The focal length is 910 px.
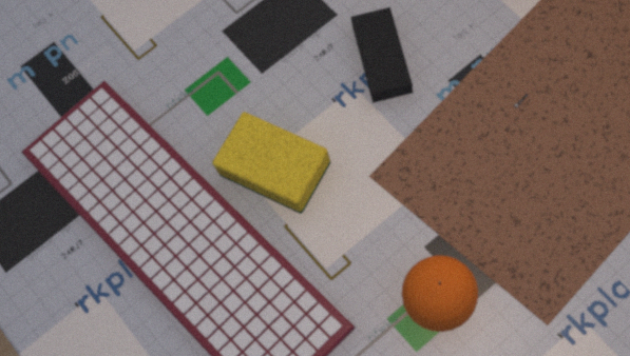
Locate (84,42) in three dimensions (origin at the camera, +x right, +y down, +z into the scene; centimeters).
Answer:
(-28.7, -16.9, 115.5)

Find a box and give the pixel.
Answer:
(381,55)

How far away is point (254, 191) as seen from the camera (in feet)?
3.426

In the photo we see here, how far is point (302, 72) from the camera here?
1100 millimetres

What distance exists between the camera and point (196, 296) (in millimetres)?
994

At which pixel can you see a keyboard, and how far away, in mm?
(189, 246), 1020 mm

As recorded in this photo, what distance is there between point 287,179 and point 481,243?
0.739 ft

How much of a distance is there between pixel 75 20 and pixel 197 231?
0.342 metres

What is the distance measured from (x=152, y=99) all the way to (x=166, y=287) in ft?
0.794

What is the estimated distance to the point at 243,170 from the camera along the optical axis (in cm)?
102.1

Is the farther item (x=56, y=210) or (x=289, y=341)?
(x=56, y=210)

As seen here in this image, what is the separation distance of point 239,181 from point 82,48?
11.20 inches

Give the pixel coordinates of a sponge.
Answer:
(272, 162)

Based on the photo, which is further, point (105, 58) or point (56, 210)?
point (105, 58)

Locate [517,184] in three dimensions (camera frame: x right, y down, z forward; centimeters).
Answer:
(22.7, 0.8, 101.0)

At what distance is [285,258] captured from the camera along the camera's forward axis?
1002 mm

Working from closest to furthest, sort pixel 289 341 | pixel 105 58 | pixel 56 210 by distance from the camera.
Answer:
pixel 289 341 < pixel 56 210 < pixel 105 58

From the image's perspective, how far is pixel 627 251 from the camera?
96.7 cm

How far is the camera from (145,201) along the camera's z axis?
1.048 metres

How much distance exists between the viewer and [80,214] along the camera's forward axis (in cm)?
105.3
